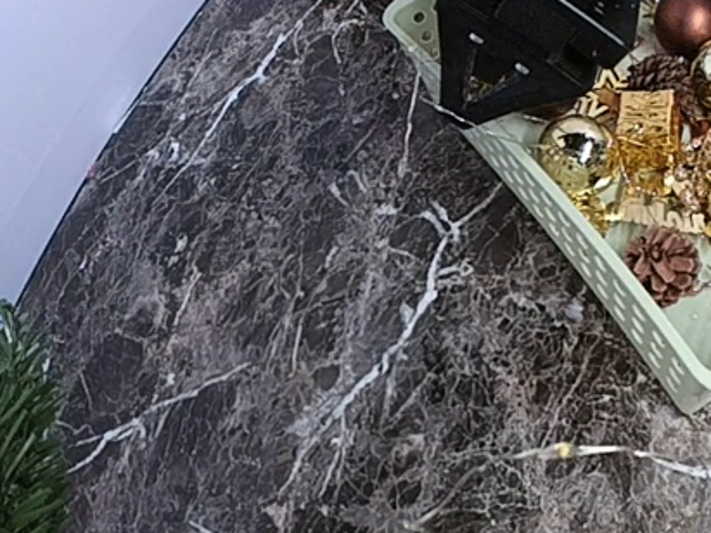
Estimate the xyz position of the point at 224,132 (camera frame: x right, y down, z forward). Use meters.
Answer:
(-0.109, -0.113, 0.482)

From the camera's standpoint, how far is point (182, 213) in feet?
1.493

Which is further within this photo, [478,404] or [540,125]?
[540,125]

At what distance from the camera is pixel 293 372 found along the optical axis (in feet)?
1.153

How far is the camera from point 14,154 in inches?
19.56

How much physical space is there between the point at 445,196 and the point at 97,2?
426mm

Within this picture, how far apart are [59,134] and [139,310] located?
24.0 centimetres

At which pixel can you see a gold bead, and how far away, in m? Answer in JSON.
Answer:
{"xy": [564, 450], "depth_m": 0.273}

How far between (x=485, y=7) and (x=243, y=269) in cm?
25.8

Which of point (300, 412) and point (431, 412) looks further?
point (300, 412)

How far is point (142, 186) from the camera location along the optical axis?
49.3 centimetres

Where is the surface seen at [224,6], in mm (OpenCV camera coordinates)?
(-139, -282, 588)

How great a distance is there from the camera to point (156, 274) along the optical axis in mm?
435

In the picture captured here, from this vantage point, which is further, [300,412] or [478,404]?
[300,412]

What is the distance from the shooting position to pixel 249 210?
42.8 centimetres

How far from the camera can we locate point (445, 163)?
0.381m

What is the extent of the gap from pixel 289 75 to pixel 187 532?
1.192 ft

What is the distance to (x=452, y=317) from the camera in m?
0.330
